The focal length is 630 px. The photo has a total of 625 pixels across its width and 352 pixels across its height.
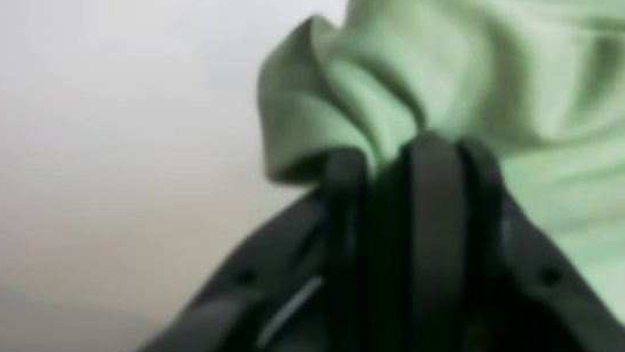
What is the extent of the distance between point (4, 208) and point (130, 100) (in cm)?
13.3

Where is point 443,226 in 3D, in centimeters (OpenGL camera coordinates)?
(2.0, -0.8, -9.4)

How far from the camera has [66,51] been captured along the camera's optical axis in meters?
0.50

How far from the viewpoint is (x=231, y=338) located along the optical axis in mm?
76

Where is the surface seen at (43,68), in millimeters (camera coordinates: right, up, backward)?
(-193, 77, -499)

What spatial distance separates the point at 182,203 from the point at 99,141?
0.08m

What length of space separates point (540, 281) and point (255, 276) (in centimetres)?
4.0

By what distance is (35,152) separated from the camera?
52.1 cm

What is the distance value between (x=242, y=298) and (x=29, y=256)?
52.0 centimetres

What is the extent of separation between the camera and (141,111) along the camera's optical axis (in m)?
0.52

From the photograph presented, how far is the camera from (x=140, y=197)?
550 millimetres

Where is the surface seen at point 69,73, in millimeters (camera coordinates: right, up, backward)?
(-177, 75, -503)

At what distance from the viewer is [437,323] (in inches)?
3.66

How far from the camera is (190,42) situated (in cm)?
50.8

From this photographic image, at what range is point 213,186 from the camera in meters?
0.56

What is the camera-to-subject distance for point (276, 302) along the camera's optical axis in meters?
0.08
